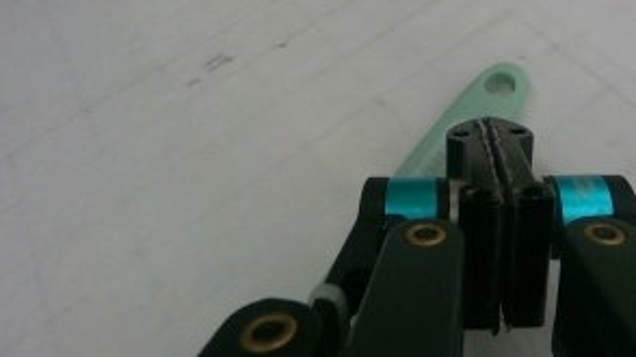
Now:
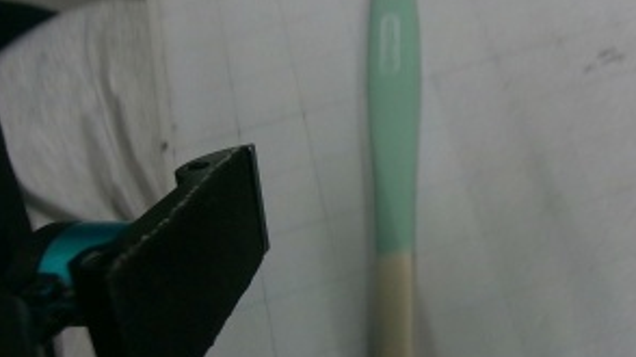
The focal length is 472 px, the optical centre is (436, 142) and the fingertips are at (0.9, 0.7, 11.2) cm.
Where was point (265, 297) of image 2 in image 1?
out of view
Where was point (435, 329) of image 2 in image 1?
out of view
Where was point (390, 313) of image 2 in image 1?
out of view
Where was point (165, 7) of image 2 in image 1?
out of view
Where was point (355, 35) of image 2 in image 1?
out of view
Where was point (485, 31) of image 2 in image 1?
[78, 87]
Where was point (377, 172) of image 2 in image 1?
out of view
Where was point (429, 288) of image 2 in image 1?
out of view
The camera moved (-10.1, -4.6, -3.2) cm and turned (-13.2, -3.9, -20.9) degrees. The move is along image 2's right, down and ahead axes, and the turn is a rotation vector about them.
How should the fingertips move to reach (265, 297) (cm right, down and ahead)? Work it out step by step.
In image 1: out of view, so can't triangulate
Depth ≈ 14.4 cm
Right of the camera = (x - centre x) · depth / focal length = (265 - 436) · 14.4 / 472 = -5.2 cm
Down from the camera = (y - centre y) · depth / focal length = (297 - 142) · 14.4 / 472 = 4.7 cm
Offset = (right, down, depth) - fingertips = (-5.2, 4.7, 14.4) - (0.9, 0.7, 11.2) = (-6.1, 4.0, 3.2) cm
Between the fingers? no
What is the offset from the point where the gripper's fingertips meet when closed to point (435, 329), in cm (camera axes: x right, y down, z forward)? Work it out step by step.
In image 1: out of view, so can't triangulate
Depth ≈ 13.9 cm
Right of the camera = (x - centre x) · depth / focal length = (435 - 436) · 13.9 / 472 = 0.0 cm
Down from the camera = (y - centre y) · depth / focal length = (329 - 142) · 13.9 / 472 = 5.5 cm
Offset = (right, down, depth) - fingertips = (0.0, 5.5, 13.9) - (0.9, 0.7, 11.2) = (-0.9, 4.8, 2.7) cm
Between the fingers? no
